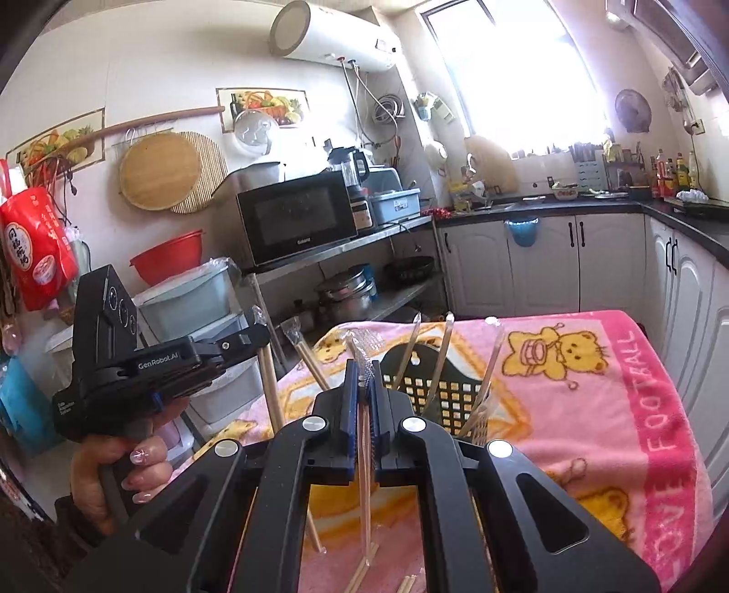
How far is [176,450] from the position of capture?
2.239ft

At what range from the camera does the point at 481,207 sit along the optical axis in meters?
1.481

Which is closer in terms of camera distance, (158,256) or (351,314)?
(158,256)

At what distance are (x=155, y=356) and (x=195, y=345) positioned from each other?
0.028 meters

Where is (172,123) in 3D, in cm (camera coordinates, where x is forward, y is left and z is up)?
(85.5, 85.5, 79.5)

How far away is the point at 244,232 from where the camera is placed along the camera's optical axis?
0.850m

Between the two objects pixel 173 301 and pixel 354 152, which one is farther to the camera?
pixel 354 152

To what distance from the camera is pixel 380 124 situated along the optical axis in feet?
5.590

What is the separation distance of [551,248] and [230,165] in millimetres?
1637

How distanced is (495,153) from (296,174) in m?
1.366

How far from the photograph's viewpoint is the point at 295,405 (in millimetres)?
515

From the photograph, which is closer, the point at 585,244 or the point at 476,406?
the point at 476,406

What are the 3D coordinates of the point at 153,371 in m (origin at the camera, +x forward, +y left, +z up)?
(0.119, 0.115, -0.039)

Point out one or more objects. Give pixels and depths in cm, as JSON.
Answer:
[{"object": "black perforated utensil basket", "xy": [449, 399], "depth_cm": 29.5}, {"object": "pink bear-print blanket", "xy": [592, 387], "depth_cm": 30.8}, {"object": "microwave", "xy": [295, 221], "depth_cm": 91.3}]

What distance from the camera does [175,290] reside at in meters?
0.675

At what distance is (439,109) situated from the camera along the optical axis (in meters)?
1.719

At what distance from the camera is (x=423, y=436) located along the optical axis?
0.244 feet

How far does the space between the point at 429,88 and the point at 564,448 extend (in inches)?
93.62
